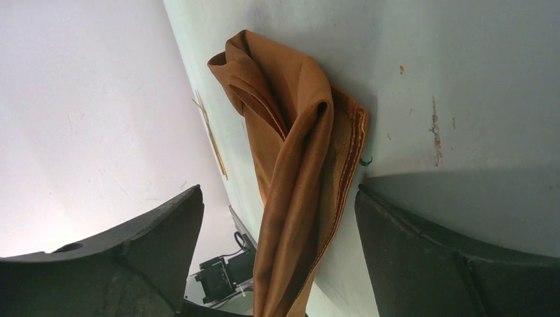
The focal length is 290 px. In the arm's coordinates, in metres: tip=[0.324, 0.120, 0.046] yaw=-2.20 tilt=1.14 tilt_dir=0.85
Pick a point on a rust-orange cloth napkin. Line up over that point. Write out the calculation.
Rust-orange cloth napkin: pixel (306, 120)
Going straight down, the gripper lands at: (279, 190)
Offset right in the picture ≈ -0.006 m (measured in the arm's xy plane; from this camera angle, the point appears right of the landing spot)
Offset up in the picture ≈ 0.037 m
Picture right, in the arm's axes = (cos(yaw), sin(yaw)) = (cos(-2.20), sin(-2.20)) = (-0.589, -0.808)
Picture up, in the arm's axes = (-sin(yaw), cos(yaw)) = (0.808, -0.589)
Move = offset right × picture right + offset up × picture up = -0.006 × (-0.589, -0.808) + 0.037 × (0.808, -0.589) = (0.033, -0.017) m
Target = tip + move = (0.324, 0.120) + (0.033, -0.017) = (0.357, 0.103) m
Distance to move = √(0.033² + (-0.017)²) = 0.037 m
Lined up already (within 0.02 m)? 0.037 ≥ 0.02, so no
